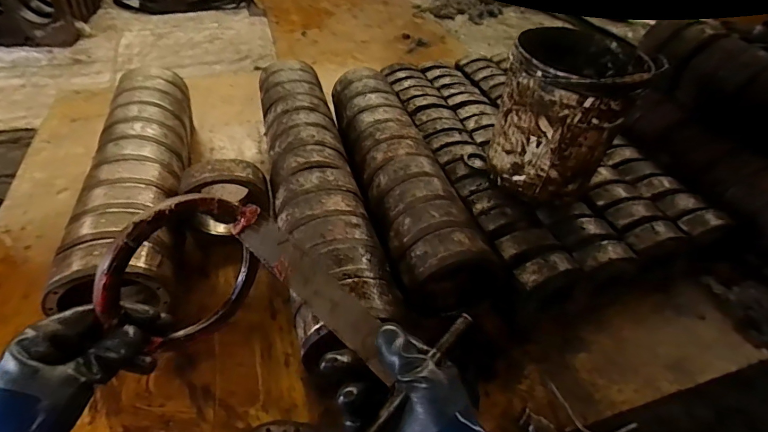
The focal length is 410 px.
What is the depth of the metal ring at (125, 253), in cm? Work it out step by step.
Edges: (96, 272), (257, 272)
Actual size ≈ 15.4 cm
Size in pixels = 257 − 96 = 161 px
Depth = focal length × actual size / size in pixels = 410 × 15.4 / 161 = 39.2 cm
